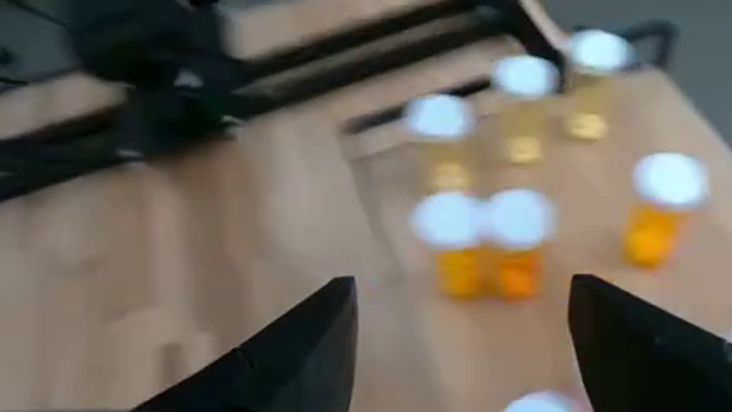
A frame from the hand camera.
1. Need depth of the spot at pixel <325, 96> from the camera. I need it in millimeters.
The range from the camera to the spot at pixel <325, 96> is 587 mm.
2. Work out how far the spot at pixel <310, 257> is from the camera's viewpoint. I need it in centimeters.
The spot at pixel <310, 257> is at a depth of 48.0 cm.
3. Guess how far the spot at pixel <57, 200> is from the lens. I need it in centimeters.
The spot at pixel <57, 200> lies at roughly 58.3 cm from the camera.
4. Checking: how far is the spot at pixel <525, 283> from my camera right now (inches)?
From the lens, the spot at pixel <525, 283> is about 10.1 in away.
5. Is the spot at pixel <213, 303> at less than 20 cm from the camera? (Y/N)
N
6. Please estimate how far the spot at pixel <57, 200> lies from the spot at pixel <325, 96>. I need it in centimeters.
A straight line from the spot at pixel <57, 200> to the spot at pixel <325, 96> would be 28.8 cm long.
